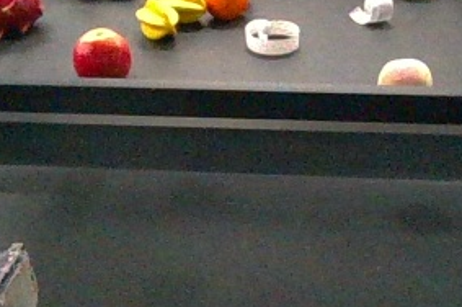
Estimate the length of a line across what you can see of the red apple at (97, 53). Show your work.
Physical span ≈ 8.9 cm
Edges: (74, 53), (129, 53)
Apparent span = 129 − 74 = 55 px
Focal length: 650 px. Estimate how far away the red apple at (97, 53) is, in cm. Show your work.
Depth = focal length × physical span / apparent span = 650 × 8.9 / 55 = 105.2 cm
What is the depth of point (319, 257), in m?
0.714
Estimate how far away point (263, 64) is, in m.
1.114
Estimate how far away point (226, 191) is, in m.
0.812
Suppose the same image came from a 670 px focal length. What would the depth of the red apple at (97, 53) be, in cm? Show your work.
Depth = focal length × physical span / apparent span = 670 × 8.9 / 55 = 108.4 cm
